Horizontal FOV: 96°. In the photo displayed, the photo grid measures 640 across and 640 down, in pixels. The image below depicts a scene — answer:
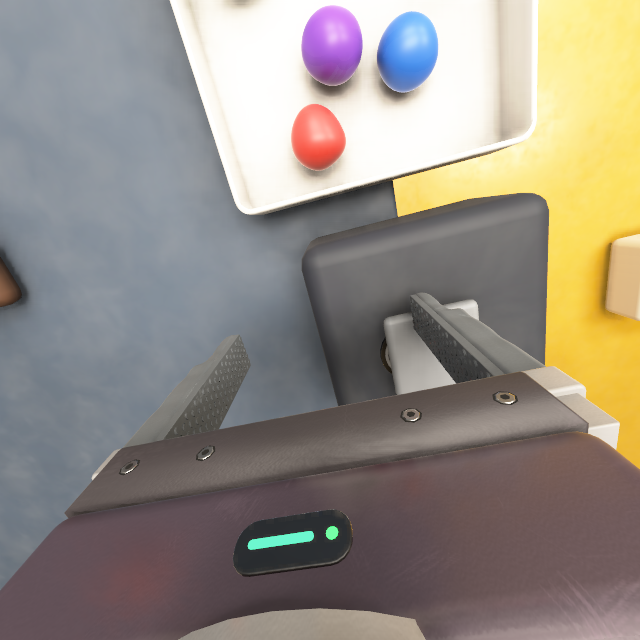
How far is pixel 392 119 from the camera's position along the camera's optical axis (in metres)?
0.229

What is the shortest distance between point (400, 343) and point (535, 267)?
0.097 meters

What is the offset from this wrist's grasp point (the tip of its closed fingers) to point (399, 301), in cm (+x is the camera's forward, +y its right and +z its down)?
(0.3, 4.8, -2.0)

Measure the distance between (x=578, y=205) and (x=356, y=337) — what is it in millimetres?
1343

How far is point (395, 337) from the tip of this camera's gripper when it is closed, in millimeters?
45

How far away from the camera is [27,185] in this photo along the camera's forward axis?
25.3cm

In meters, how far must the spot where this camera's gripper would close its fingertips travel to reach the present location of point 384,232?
0.073

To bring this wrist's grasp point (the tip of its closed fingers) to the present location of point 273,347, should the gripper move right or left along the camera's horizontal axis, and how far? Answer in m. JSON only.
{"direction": "left", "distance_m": 0.054}

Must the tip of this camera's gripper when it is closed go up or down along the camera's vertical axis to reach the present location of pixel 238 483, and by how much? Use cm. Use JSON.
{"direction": "down", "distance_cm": 2.6}

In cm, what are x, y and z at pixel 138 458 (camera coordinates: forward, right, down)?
(7.5, -4.8, 3.6)

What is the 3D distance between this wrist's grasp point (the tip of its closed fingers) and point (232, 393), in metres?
0.068

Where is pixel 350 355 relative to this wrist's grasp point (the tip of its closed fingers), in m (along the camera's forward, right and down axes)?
(0.017, 0.018, 0.017)

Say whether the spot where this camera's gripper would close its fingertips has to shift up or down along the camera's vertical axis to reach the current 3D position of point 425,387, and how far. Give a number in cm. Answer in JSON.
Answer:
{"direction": "down", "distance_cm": 3.9}

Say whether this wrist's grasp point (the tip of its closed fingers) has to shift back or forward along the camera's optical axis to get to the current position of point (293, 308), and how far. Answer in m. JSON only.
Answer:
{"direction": "forward", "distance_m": 0.105}

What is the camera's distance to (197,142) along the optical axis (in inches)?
9.46

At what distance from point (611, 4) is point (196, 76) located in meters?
1.421

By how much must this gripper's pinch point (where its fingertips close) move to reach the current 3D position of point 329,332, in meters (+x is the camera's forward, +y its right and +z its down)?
(0.012, 0.003, 0.001)

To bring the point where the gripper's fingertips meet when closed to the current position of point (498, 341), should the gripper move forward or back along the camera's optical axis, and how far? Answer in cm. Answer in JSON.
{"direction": "back", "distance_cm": 8.2}

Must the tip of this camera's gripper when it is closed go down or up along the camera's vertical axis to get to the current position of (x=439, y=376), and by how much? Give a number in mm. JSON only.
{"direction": "down", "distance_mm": 31}

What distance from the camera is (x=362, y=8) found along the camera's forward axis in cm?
20.6
